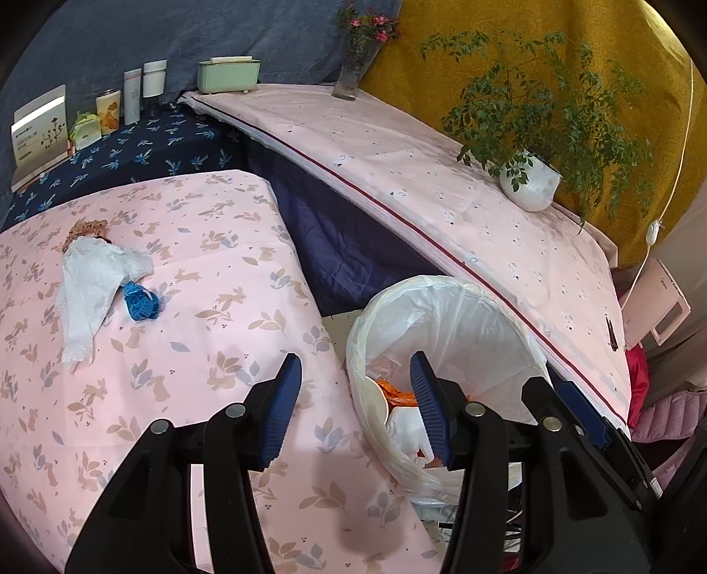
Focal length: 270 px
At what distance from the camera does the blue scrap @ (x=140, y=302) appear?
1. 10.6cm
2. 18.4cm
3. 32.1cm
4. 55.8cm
2.
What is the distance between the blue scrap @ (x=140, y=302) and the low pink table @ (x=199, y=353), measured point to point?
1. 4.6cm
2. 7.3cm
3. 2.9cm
2.
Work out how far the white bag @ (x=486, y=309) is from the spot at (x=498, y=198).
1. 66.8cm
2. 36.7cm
2.
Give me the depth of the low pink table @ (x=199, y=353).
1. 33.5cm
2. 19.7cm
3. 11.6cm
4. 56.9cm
2.
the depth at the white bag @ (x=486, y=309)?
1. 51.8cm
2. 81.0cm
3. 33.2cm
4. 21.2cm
3.
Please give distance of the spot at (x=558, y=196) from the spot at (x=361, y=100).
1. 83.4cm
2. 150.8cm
1.
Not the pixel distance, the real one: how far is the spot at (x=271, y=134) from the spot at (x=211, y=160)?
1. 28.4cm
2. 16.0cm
1.
